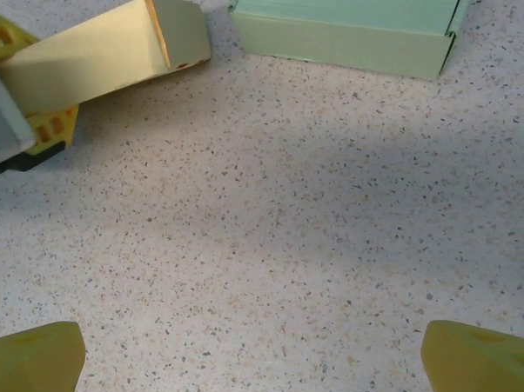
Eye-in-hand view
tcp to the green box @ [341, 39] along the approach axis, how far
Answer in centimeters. I'd say 18 centimeters.
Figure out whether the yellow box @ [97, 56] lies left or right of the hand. Confirmed: left.
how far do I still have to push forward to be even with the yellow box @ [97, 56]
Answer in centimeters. Approximately 16 centimeters.
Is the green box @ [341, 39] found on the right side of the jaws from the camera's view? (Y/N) Y
